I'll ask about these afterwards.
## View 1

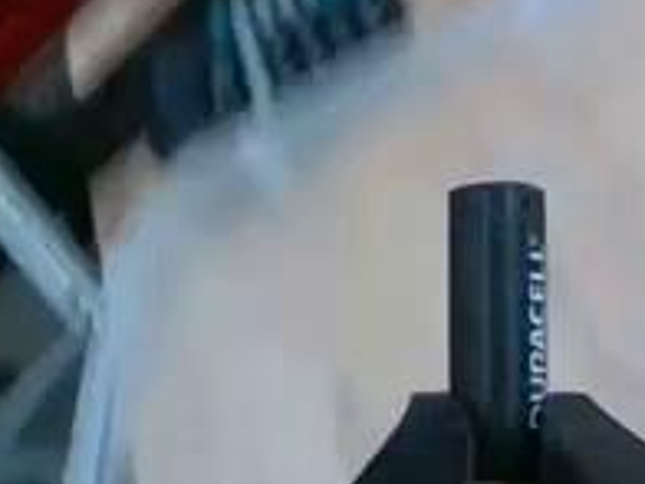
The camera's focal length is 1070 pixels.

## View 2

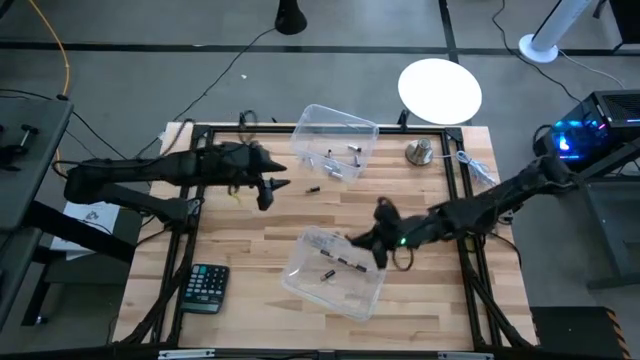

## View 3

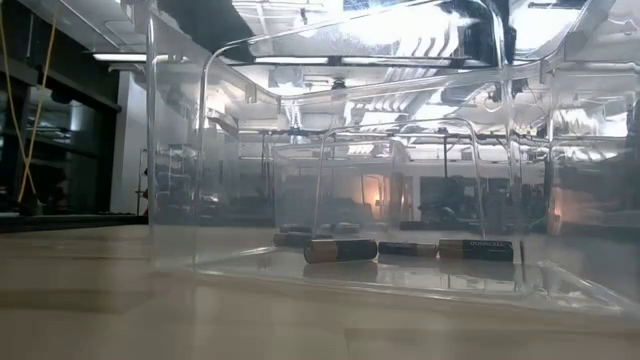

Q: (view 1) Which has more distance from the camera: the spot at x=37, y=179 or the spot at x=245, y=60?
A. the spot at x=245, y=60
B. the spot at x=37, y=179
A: B
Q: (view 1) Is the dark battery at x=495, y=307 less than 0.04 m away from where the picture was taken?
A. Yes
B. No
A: B
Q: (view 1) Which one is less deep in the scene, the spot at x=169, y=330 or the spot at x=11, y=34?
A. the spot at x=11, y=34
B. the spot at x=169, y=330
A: B
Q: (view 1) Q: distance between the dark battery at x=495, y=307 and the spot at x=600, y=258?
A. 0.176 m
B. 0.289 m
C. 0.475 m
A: B
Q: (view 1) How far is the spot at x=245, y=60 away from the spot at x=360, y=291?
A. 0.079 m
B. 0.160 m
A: B
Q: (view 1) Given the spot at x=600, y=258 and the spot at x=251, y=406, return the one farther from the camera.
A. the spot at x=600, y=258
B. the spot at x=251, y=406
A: B
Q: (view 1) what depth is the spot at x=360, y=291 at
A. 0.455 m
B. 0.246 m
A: A
